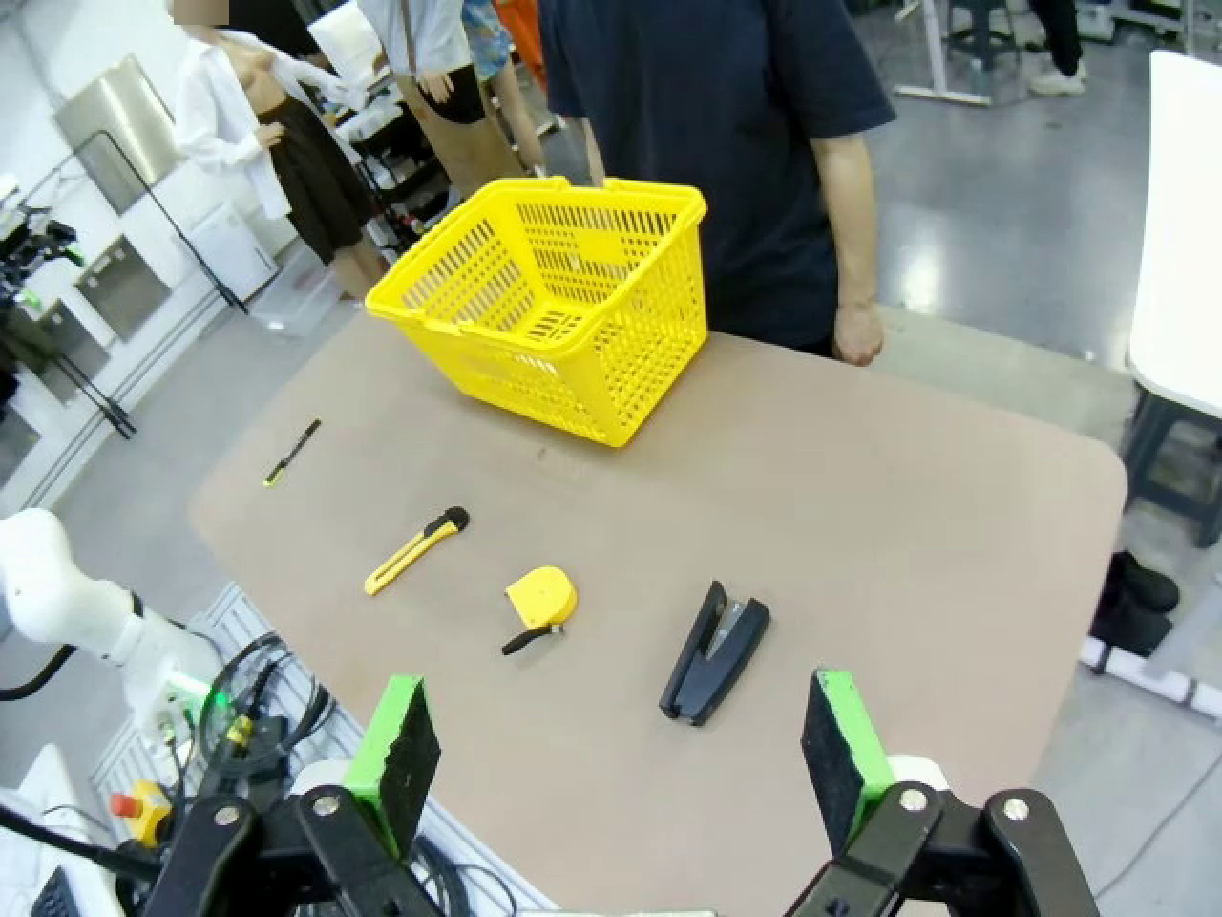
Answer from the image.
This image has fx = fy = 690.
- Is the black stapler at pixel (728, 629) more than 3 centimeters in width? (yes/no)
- yes
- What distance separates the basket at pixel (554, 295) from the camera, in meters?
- Approximately 0.940 meters.
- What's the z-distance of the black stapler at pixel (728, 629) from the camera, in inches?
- 22.3 inches from the camera.
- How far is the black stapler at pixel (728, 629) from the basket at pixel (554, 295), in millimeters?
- About 562 millimeters, straight-line.
